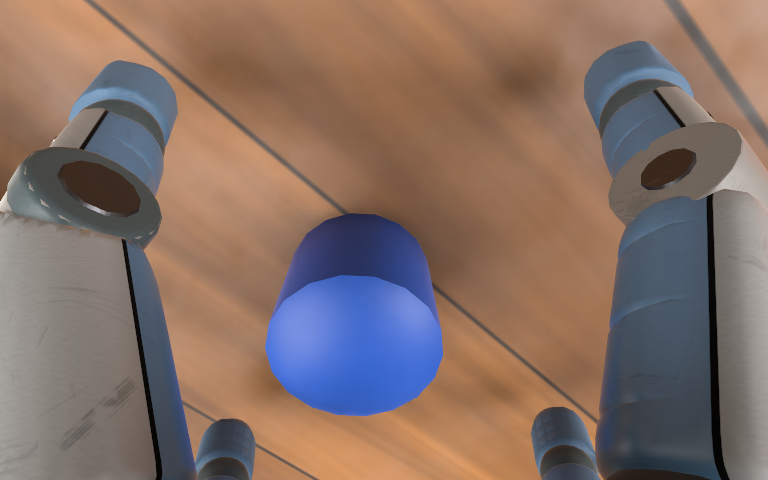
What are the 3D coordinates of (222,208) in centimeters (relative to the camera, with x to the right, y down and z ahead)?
(-5.9, -1.1, 16.5)

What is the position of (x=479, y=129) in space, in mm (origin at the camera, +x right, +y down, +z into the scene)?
(32, -37, 154)

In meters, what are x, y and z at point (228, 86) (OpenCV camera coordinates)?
(-0.050, -0.050, 0.147)

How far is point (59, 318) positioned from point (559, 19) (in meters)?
0.147

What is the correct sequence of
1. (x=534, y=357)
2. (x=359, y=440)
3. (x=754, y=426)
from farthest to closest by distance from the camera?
(x=359, y=440) > (x=534, y=357) > (x=754, y=426)

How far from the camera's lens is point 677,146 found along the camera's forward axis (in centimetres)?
7.6

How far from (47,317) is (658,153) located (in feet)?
0.310

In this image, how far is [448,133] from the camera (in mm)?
154

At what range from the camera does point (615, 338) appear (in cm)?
6.2

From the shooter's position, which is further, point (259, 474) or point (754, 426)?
point (259, 474)

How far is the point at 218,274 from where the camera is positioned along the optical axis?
0.177 metres

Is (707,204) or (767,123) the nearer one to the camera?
(707,204)

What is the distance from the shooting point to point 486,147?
0.156 m

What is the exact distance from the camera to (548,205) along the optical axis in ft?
0.544

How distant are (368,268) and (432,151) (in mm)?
52

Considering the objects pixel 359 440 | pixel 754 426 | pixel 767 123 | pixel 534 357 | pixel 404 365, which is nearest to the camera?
pixel 754 426

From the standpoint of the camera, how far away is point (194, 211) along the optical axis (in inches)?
6.51

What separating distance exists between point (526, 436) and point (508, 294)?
0.271ft

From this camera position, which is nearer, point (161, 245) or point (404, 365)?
point (404, 365)

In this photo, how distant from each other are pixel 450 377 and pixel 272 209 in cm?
10.7

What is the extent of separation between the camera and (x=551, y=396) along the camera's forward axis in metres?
0.207

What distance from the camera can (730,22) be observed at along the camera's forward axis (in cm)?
14.0

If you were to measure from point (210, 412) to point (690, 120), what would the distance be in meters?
0.211
